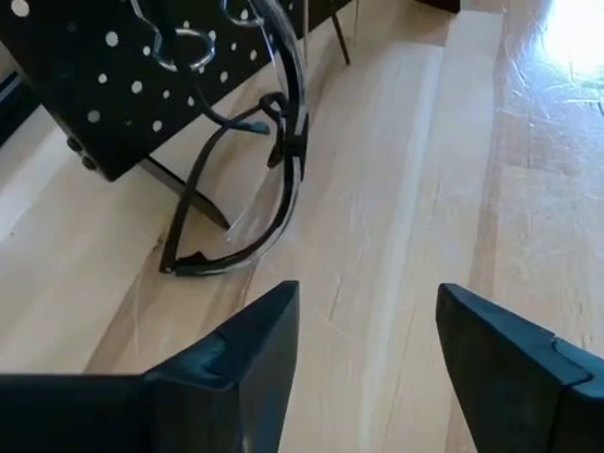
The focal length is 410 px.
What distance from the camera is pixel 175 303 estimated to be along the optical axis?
203 mm

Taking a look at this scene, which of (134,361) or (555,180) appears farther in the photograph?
(555,180)

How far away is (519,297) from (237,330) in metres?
0.16

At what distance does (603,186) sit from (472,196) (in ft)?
0.24

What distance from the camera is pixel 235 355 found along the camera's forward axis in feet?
0.22

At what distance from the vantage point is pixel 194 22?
19.7cm

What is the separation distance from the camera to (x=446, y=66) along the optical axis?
28.6cm

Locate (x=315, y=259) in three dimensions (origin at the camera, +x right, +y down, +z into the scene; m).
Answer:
(0.007, 0.017, 0.209)

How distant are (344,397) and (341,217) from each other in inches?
3.66

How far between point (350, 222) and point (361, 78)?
12.2 cm

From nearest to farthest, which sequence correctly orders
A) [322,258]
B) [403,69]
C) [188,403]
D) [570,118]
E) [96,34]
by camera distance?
[188,403] → [96,34] → [322,258] → [570,118] → [403,69]

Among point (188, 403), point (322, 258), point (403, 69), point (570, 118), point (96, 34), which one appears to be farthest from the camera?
point (403, 69)

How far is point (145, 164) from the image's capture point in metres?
0.25

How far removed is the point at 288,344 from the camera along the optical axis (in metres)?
0.09

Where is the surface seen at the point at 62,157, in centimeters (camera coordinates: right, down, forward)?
(-15.4, -4.4, 26.7)

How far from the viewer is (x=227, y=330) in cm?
7.7

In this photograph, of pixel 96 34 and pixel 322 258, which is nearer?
pixel 96 34

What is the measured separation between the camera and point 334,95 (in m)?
0.28

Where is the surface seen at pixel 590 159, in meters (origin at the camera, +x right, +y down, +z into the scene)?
(0.169, -0.039, 0.230)

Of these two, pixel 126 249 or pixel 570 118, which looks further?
pixel 570 118

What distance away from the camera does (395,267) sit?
203 millimetres

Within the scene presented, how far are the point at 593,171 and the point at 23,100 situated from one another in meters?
0.37

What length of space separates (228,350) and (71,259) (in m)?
0.19
